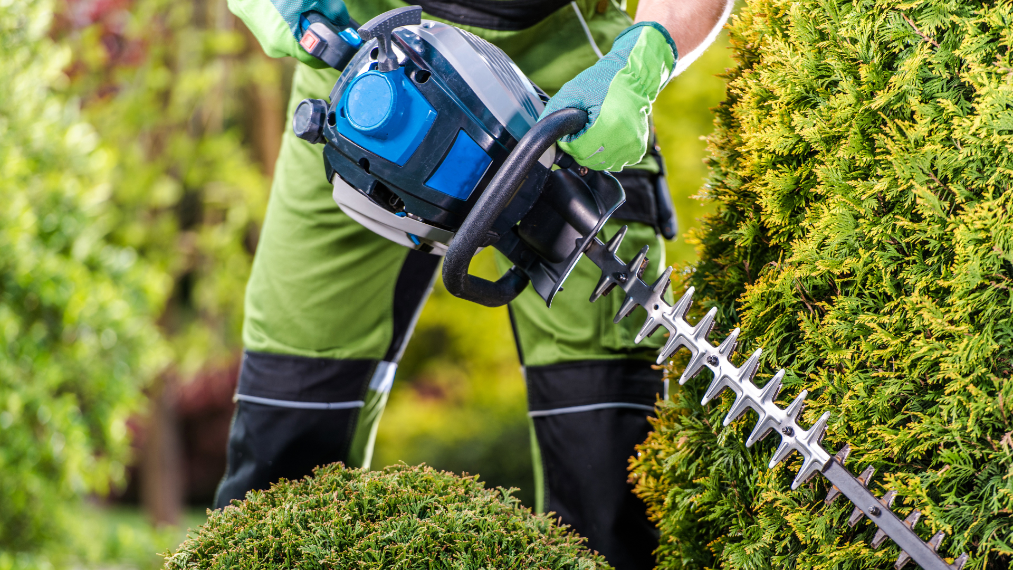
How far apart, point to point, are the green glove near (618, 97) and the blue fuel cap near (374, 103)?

About 232 mm.

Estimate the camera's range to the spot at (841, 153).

About 1048 mm.

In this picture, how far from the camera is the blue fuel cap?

About 1093 mm.

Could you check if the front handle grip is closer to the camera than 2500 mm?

Yes.

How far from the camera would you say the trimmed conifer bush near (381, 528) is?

About 1030 mm.

